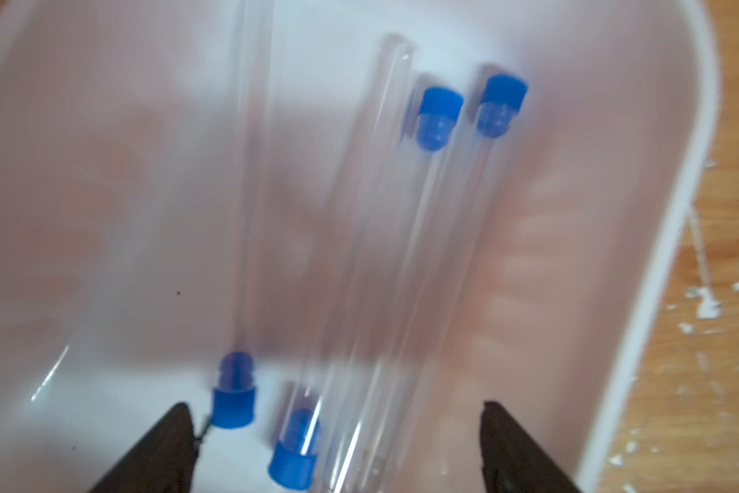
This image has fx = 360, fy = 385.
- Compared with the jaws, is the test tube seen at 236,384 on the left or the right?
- left
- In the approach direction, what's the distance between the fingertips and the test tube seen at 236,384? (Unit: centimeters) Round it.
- 3 cm
